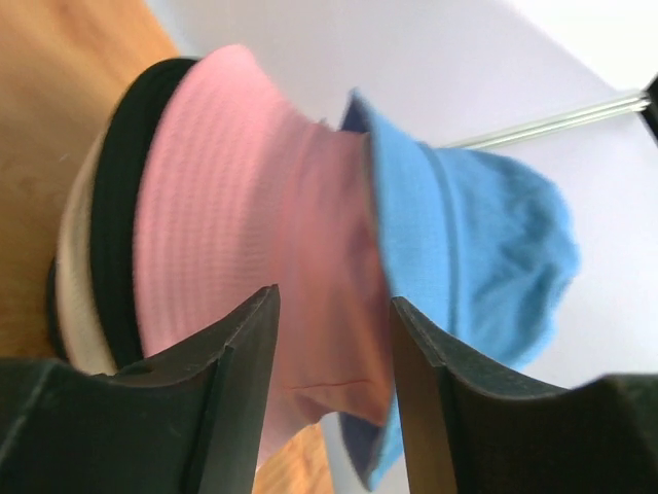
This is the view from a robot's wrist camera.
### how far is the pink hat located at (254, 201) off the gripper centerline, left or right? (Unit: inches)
1.6 inches to the left, more or less.

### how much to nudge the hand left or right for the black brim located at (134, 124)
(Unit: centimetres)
Probably 9.1 centimetres to the left.

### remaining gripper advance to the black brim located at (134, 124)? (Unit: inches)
The black brim located at (134, 124): 2.9 inches.

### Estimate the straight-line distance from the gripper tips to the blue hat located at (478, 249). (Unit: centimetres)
Estimated at 9.5 centimetres.

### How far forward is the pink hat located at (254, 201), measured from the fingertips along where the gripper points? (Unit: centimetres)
Something like 6.0 centimetres.

